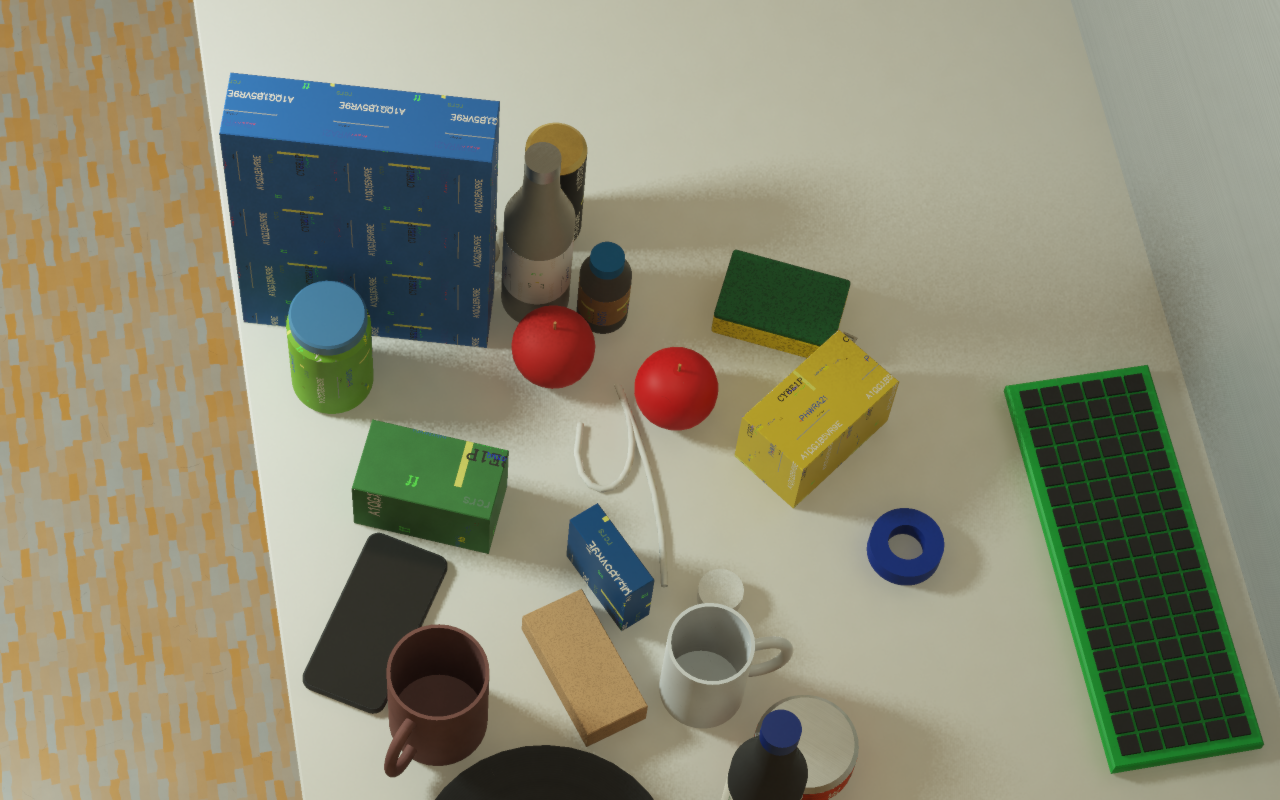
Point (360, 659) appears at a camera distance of 237 centimetres.
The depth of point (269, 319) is 250 centimetres.
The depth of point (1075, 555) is 244 centimetres.
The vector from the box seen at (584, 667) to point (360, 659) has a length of 18 centimetres.
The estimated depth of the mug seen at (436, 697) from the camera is 236 centimetres.
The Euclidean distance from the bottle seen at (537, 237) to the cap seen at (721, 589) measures 33 centimetres.
